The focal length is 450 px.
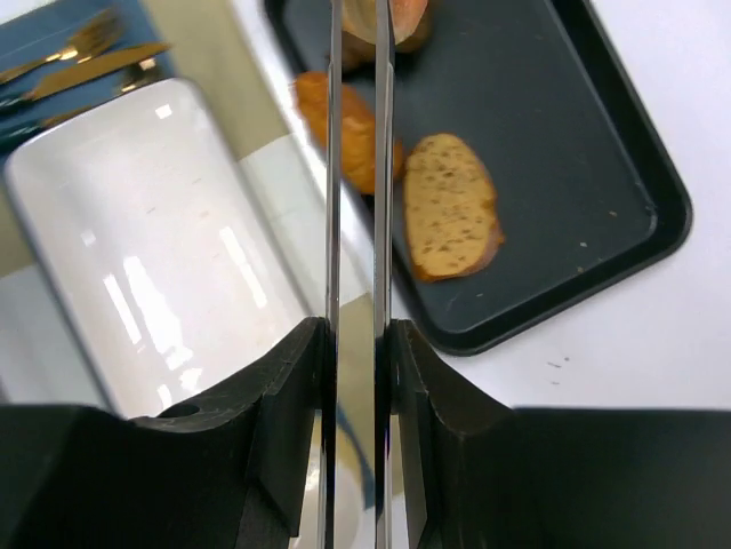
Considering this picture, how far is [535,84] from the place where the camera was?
372mm

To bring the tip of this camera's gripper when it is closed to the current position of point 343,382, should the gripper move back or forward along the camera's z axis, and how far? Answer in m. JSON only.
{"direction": "forward", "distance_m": 0.197}

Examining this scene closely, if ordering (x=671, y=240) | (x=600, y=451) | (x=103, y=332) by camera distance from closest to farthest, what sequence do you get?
(x=600, y=451) < (x=103, y=332) < (x=671, y=240)

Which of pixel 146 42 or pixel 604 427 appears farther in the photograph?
pixel 146 42

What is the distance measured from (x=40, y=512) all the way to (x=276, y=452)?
0.052m

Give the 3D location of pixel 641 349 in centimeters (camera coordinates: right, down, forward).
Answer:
(21.9, 6.4, 36.6)

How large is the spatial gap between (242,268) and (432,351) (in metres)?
0.258

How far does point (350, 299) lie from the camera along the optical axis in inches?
13.61

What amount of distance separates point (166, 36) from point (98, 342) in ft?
0.800

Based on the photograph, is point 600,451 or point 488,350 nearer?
point 600,451

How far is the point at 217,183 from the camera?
344 mm

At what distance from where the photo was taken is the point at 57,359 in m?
0.340

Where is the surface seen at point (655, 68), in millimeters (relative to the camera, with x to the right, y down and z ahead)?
(237, -172, 375)

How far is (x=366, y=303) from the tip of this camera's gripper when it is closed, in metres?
0.197

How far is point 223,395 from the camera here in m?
0.085

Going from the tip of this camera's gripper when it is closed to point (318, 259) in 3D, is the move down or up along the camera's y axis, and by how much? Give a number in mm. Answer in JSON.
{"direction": "up", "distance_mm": 28}

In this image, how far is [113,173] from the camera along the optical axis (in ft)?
1.126

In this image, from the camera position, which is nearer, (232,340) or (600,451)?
(600,451)

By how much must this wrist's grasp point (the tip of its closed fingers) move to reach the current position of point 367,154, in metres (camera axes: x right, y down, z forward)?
(0.000, -0.102, 0.171)

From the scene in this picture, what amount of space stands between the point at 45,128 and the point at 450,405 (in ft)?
1.328

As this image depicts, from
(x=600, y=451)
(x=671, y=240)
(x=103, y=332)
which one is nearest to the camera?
(x=600, y=451)

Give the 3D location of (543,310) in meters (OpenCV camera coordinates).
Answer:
(0.129, 0.030, 0.346)

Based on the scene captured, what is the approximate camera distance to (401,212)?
14.02 inches

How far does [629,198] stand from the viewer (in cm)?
37.1

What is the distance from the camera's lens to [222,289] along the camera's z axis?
1.119 ft

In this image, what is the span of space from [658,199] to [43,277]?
494mm

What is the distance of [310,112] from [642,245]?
28.5 centimetres
